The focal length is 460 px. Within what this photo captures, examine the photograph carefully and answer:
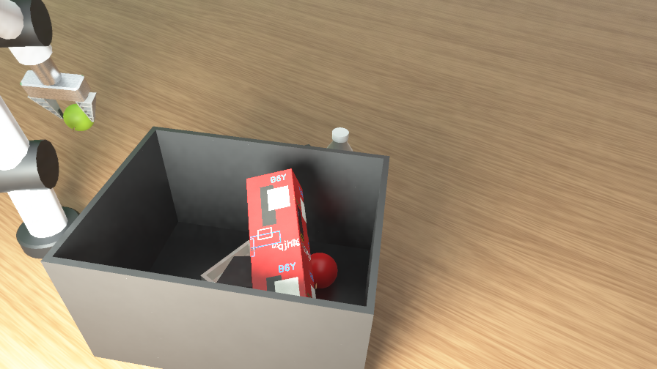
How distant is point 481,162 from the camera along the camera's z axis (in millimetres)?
1100

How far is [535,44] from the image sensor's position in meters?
1.656

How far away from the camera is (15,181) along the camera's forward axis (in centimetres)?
72.6

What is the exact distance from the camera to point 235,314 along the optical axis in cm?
55.5

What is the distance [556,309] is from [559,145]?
532 millimetres

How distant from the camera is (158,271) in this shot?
32.06 inches

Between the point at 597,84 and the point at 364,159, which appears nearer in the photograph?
the point at 364,159

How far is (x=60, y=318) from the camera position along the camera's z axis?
738 millimetres

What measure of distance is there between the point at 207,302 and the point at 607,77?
147.0cm

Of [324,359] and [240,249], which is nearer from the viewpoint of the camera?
[324,359]

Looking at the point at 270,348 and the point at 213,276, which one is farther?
the point at 213,276

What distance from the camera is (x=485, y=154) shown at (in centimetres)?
112.8

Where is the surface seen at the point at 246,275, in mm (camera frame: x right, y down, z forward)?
(-126, 139, 701)

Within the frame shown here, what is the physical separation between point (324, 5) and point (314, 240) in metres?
1.305

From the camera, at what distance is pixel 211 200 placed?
2.805 feet

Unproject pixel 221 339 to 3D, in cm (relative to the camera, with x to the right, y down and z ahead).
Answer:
(-14.0, 20.2, 59.8)

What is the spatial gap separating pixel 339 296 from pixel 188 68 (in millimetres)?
947
